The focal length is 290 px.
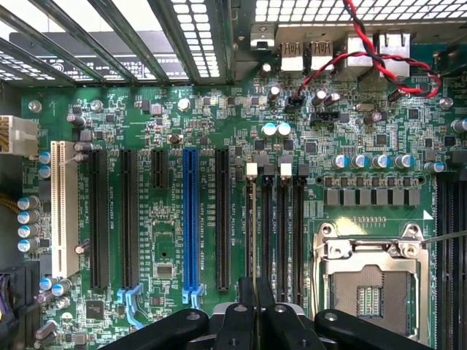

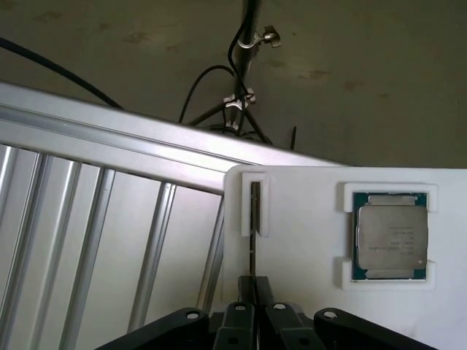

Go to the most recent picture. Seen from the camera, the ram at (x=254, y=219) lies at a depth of 0.161 m.
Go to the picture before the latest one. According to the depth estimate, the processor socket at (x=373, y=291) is 0.186 m from the camera.
